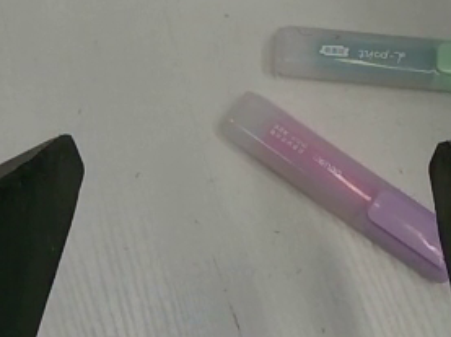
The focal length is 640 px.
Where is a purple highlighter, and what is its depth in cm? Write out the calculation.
Pixel: (350, 191)
Endpoints: (329, 209), (359, 164)
Apparent span = √((359 − 329)² + (209 − 164)²) = 54 px
Real span ≈ 2.3 cm
Depth = focal length × real span ÷ apparent span = 640 × 2.3 ÷ 54 = 27.3 cm
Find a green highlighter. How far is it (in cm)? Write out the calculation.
Pixel: (306, 52)
Endpoints: (400, 87), (404, 37)
Apparent span = √((404 − 400)² + (87 − 37)²) = 50 px
Real span ≈ 2.3 cm
Depth = focal length × real span ÷ apparent span = 640 × 2.3 ÷ 50 = 29.4 cm
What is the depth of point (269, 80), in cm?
30.0
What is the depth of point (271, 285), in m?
0.27
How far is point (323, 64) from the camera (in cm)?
29.1
